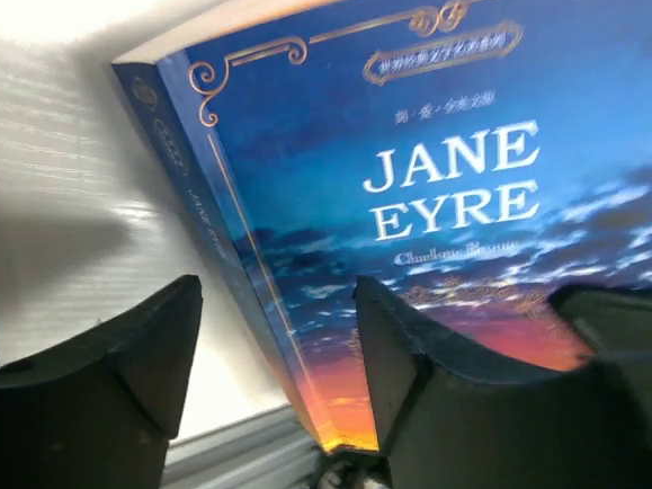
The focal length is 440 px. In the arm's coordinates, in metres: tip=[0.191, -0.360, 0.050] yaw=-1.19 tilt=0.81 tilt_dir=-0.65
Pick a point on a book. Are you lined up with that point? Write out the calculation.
Book: pixel (432, 134)
Where the gripper would land, going straight down: (277, 285)
Error right in the image ≈ 0.027 m
Error up in the image ≈ 0.053 m
Image right, in the arm's axes = (cos(yaw), sin(yaw)) = (cos(-1.19), sin(-1.19)) = (0.372, -0.928)
Image up, in the arm's axes = (-sin(yaw), cos(yaw)) = (0.928, 0.372)
Move = error right × image right + error up × image up = 0.027 × (0.372, -0.928) + 0.053 × (0.928, 0.372) = (0.059, -0.005) m
New position = tip + move = (0.191, -0.360) + (0.059, -0.005) = (0.250, -0.365) m
Length of the move = √(0.059² + (-0.005)²) = 0.059 m
Lined up (within 0.02 m)? 0.059 ≥ 0.02, so no
